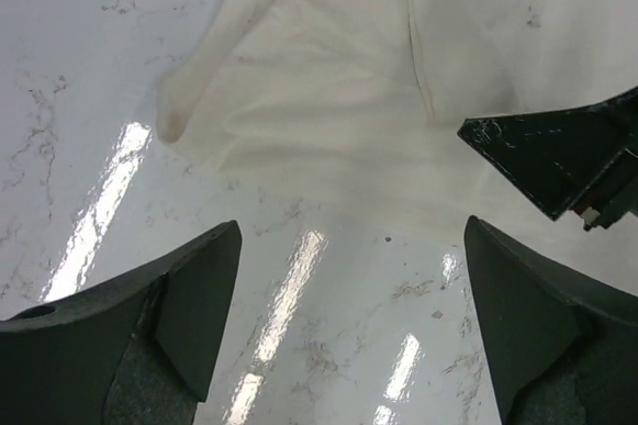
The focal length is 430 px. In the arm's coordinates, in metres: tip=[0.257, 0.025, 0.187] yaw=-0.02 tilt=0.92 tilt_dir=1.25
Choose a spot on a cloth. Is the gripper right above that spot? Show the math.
Cloth: at (369, 29)
Spot straight below the gripper: (263, 196)
Gap right in the image ≈ 0.079 m
Gap up in the image ≈ 0.128 m
Image right, in the arm's axes = (cos(yaw), sin(yaw)) = (cos(-0.02), sin(-0.02)) = (1.000, -0.020)
Image up, in the arm's axes = (-sin(yaw), cos(yaw)) = (0.020, 1.000)
Move = gap right × image right + gap up × image up = 0.079 × (1.000, -0.020) + 0.128 × (0.020, 1.000) = (0.082, 0.126) m
New position = tip + move = (0.257, 0.025) + (0.082, 0.126) = (0.339, 0.151) m
Distance to move = √(0.082² + 0.126²) = 0.150 m
Lined up (within 0.02 m)? 0.150 ≥ 0.02, so no
